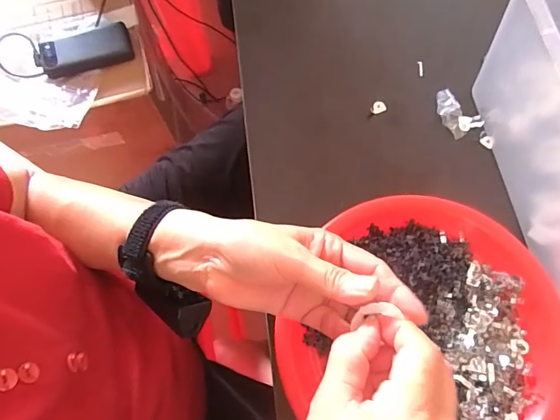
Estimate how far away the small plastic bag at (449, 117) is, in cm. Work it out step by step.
Endpoints: (439, 91), (463, 136)
Actual size ≈ 5.1 cm
Size in pixels = √((463 - 439)² + (136 - 91)²) = 51 px
Focal length ≈ 410 px
Distance from the camera = focal length · actual size / size in pixels = 410 · 5.1 / 51 = 41.0 cm
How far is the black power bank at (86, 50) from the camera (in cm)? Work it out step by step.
Endpoints: (40, 64), (130, 38)
Actual size ≈ 16.5 cm
Size in pixels = √((130 - 40)² + (64 - 38)²) = 94 px
Distance from the camera = focal length · actual size / size in pixels = 410 · 16.5 / 94 = 72.0 cm
